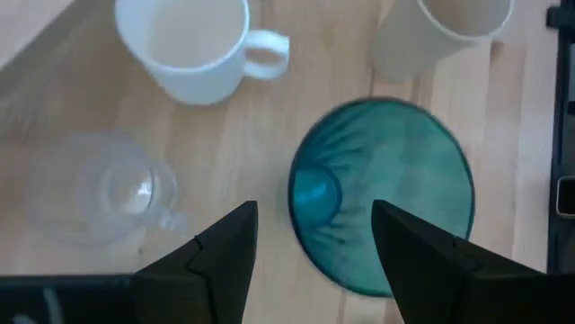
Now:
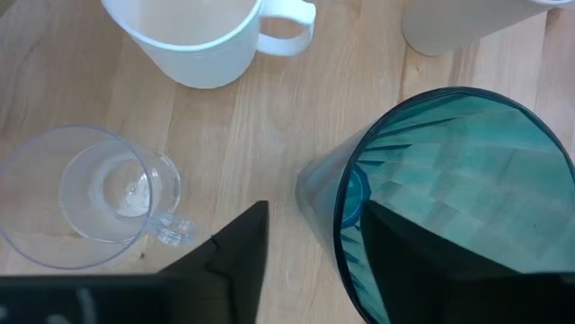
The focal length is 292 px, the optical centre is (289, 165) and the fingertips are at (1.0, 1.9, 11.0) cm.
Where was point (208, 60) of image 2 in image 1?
[203, 81]
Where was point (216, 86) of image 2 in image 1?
[209, 103]
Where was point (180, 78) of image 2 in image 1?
[178, 96]
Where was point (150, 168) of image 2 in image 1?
[151, 173]
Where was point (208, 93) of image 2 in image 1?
[203, 109]
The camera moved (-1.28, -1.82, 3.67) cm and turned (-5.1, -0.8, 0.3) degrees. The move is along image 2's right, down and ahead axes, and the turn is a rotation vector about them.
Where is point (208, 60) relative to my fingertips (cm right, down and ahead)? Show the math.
In image 1: (203, 81)
Lens distortion: small
Without the rotation = (203, 81) rotated by (5.1, 0.8, -0.3) degrees = (204, 53)
Disparity in y = 53 - 60 = -7 px, too small to triangulate
Estimated depth ≈ 16.2 cm
Right of the camera = (x - centre x) * depth / focal length = (208 - 289) * 16.2 / 292 = -4.5 cm
Down from the camera = (y - centre y) * depth / focal length = (60 - 165) * 16.2 / 292 = -5.8 cm
Offset = (right, down, depth) - fingertips = (-4.5, -5.8, 16.2) - (1.0, 1.9, 11.0) = (-5.5, -7.7, 5.2) cm
Would closing now pinch that exact spot? no
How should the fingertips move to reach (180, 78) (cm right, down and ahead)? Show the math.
In image 1: (178, 96)
Lens distortion: small
Without the rotation = (178, 96) rotated by (5.1, 0.8, -0.3) degrees = (179, 69)
Disparity in y = 69 - 78 = -9 px, too small to triangulate
Estimated depth ≈ 19.2 cm
Right of the camera = (x - centre x) * depth / focal length = (180 - 289) * 19.2 / 292 = -7.2 cm
Down from the camera = (y - centre y) * depth / focal length = (78 - 165) * 19.2 / 292 = -5.7 cm
Offset = (right, down, depth) - fingertips = (-7.2, -5.7, 19.2) - (1.0, 1.9, 11.0) = (-8.2, -7.6, 8.2) cm
Would closing now pinch that exact spot? no
